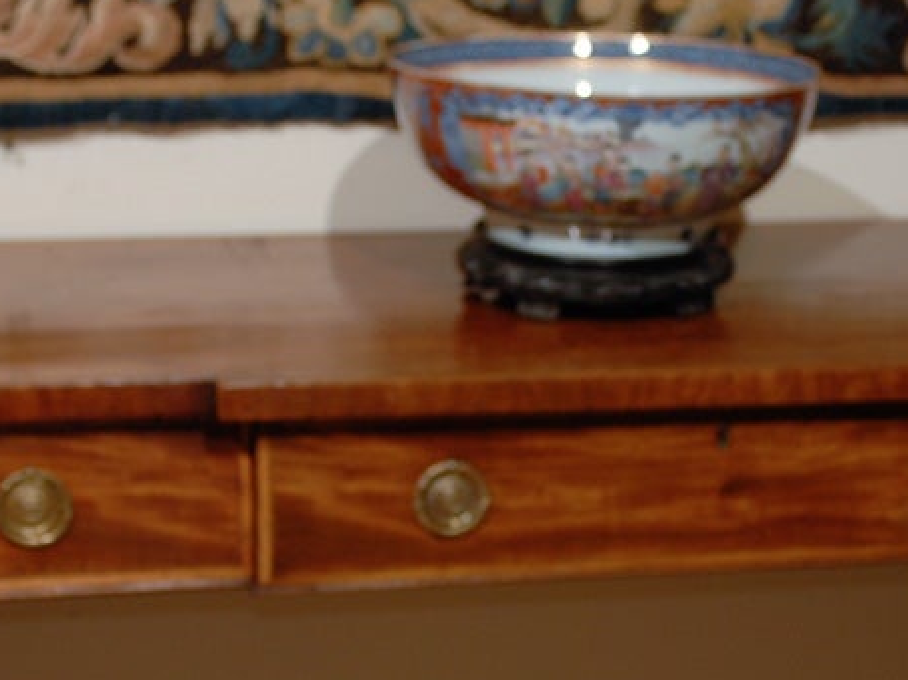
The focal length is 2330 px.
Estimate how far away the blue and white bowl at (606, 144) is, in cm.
160.9
